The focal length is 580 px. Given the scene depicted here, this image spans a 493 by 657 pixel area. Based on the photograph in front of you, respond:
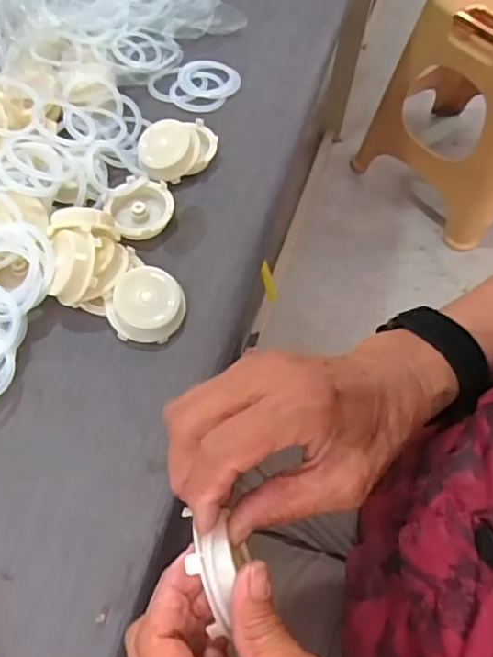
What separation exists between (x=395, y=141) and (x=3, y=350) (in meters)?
1.125

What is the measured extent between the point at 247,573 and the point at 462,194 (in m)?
1.137

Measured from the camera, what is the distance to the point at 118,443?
1.266 feet

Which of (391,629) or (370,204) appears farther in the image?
(370,204)

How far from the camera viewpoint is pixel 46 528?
14.25 inches

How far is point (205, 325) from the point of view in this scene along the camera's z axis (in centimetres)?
43.6

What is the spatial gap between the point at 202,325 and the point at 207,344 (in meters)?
0.015

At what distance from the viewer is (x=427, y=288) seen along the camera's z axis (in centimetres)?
129.1

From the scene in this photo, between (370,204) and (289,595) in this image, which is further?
(370,204)

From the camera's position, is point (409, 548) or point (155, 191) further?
point (155, 191)

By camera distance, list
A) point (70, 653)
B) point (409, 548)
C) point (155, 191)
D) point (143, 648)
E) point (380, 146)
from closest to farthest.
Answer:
point (143, 648)
point (409, 548)
point (70, 653)
point (155, 191)
point (380, 146)

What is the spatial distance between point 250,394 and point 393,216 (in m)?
1.196

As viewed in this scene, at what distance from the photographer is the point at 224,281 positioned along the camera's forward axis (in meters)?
0.458

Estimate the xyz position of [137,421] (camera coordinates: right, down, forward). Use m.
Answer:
(-0.074, 0.060, 0.393)

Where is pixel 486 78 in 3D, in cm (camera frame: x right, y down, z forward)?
(42.6, -45.0, 104.5)

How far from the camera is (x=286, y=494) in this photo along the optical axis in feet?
0.966

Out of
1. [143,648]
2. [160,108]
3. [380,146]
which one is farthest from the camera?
[380,146]

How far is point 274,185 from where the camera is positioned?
0.522 metres

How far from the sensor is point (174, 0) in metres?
0.608

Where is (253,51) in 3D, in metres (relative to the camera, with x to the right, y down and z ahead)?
(0.009, -0.298, 0.596)

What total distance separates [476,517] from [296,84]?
17.44 inches

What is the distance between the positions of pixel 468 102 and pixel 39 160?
1.400 meters

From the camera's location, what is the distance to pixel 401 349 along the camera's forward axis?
0.340 metres
